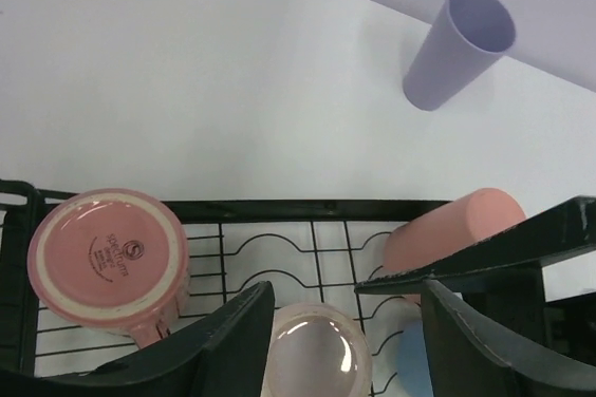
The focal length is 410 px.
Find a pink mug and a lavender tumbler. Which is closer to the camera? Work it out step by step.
Pink mug: pixel (109, 259), depth ≈ 24.5 cm
Lavender tumbler: pixel (472, 31), depth ≈ 48.2 cm
Depths: 24.5 < 48.2
Closer: pink mug
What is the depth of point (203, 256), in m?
0.377
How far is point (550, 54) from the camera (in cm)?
63.0
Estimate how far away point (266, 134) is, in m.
0.458
